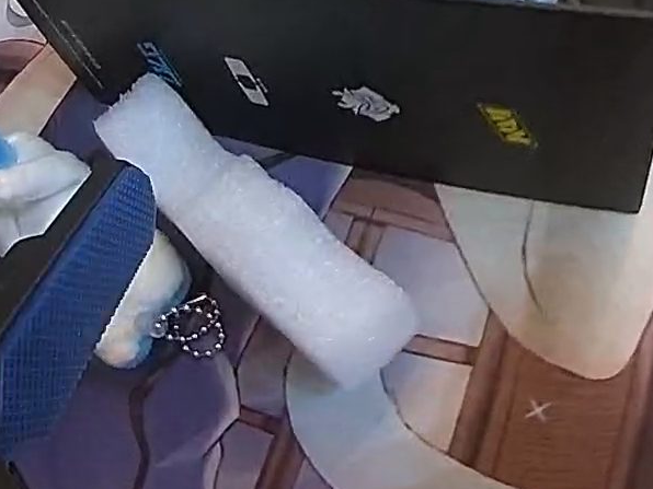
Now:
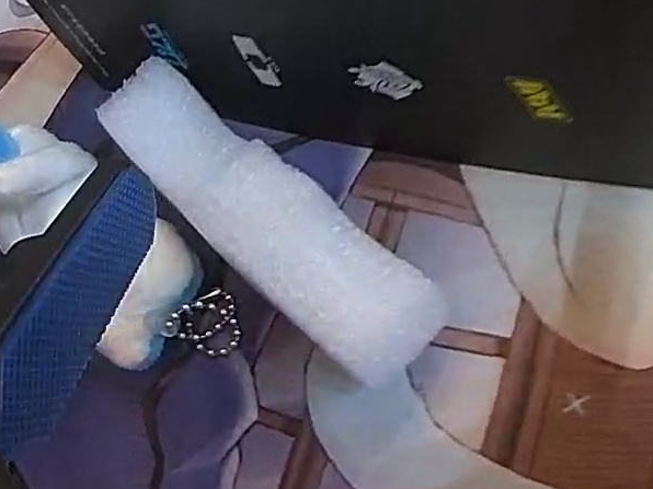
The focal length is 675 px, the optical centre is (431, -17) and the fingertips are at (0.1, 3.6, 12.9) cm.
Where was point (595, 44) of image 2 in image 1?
[562, 78]
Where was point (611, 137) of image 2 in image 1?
[576, 163]
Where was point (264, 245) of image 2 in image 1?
[251, 254]
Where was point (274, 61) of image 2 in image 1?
[263, 82]
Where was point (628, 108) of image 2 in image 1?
[592, 137]
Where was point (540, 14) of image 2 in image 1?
[512, 50]
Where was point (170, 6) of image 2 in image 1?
[166, 27]
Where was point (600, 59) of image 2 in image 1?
[567, 92]
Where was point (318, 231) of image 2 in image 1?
[301, 242]
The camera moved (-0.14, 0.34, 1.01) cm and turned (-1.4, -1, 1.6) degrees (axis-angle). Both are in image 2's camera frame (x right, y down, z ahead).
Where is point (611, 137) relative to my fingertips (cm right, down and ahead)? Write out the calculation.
Same point in image 1: (576, 163)
Lens distortion: small
Without the rotation = (576, 163) rotated by (1.4, 1, -1.6) degrees = (592, 142)
Parallax in x = 592 - 611 = -19 px
Pixels from centre = 592 - 431 = 161 px
Depth = (focal length * move right - pixels from centre * move ahead) / parallax = (675 * (-0.14) - 161 * 1.01) / (-19) = (-94.5 - 162.61) / (-19) = -257.11 / (-19) = 13.5 cm
Right of the camera ≈ 3.8 cm
Down from the camera ≈ 3.2 cm
Offset = (right, down, depth) - fingertips = (3.8, 3.2, 13.5) - (0.1, 3.6, 12.9) = (3.7, -0.4, 0.6) cm
Would closing now pinch that exact spot? maybe
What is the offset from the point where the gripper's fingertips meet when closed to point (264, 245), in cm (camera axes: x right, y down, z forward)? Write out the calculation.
Same point in image 1: (251, 254)
Lens distortion: too large to triangulate
Estimated depth ≈ 12.0 cm
Right of the camera ≈ -3.2 cm
Down from the camera ≈ 5.0 cm
Offset = (right, down, depth) - fingertips = (-3.2, 5.0, 12.0) - (0.1, 3.6, 12.9) = (-3.3, 1.4, -0.9) cm
Would closing now pinch that exact spot? maybe
